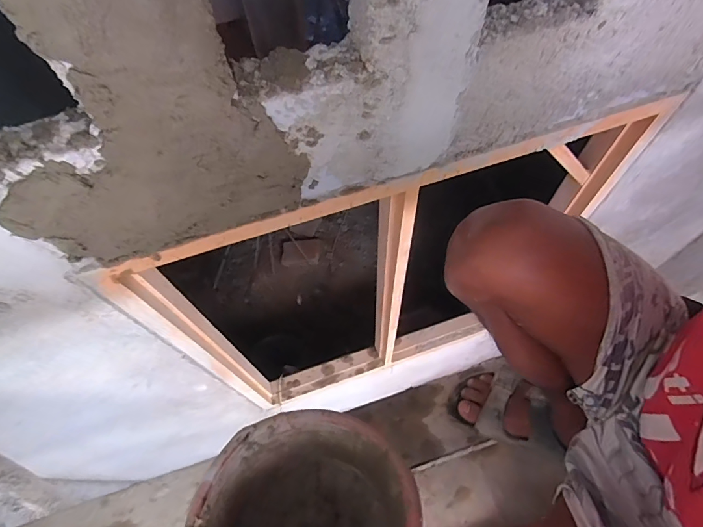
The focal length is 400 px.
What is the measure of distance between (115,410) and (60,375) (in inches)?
15.02

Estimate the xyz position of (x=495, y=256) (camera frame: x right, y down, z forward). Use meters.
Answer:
(0.120, -0.006, 0.329)

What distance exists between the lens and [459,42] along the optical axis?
49.8 cm

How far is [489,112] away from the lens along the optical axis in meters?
0.649

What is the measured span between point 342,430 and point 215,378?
809 millimetres

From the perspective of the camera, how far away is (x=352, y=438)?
53.7 centimetres

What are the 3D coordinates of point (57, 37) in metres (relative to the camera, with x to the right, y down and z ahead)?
(-0.269, -0.207, 0.364)

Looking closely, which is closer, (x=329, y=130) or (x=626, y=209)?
(x=329, y=130)

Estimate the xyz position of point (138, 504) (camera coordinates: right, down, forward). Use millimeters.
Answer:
(-327, 370, 610)

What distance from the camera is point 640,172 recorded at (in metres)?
1.021

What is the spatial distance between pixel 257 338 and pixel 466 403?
7.305 ft

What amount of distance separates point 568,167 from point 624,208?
328 millimetres

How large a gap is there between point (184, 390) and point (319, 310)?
5.105ft

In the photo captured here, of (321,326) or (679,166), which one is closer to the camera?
(679,166)

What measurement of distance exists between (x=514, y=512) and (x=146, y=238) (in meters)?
0.683

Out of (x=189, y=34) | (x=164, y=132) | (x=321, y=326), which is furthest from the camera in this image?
(x=321, y=326)

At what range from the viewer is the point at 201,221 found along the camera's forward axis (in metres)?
0.618

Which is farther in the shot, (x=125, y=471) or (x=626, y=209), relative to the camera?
(x=125, y=471)

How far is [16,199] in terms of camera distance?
1.623 ft

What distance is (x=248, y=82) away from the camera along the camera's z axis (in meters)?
0.509

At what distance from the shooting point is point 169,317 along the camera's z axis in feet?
2.813

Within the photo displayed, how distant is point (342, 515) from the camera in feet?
1.699

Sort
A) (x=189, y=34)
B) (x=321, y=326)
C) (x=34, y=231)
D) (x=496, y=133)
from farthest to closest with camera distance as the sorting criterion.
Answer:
(x=321, y=326)
(x=496, y=133)
(x=34, y=231)
(x=189, y=34)
